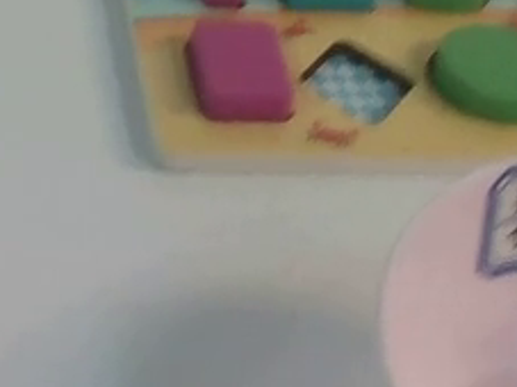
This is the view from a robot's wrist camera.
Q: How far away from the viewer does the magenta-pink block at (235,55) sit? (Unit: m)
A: Estimated at 0.372 meters.
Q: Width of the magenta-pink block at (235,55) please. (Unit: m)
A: I'd estimate 0.026 meters.
